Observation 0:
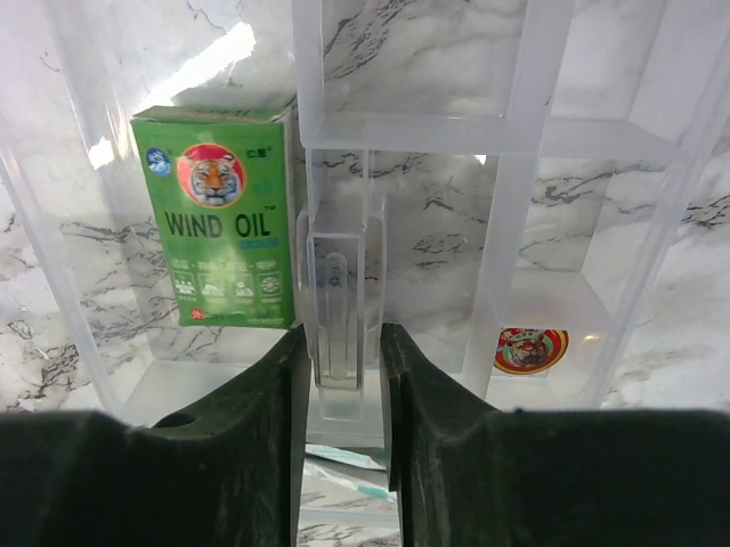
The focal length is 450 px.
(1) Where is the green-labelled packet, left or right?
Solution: left
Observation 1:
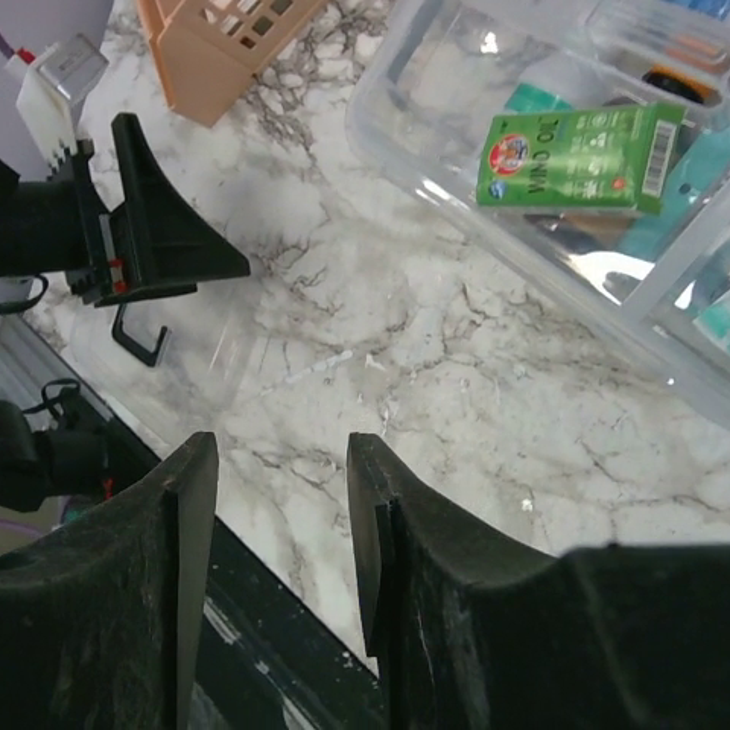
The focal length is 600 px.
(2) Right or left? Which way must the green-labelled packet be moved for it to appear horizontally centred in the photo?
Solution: left
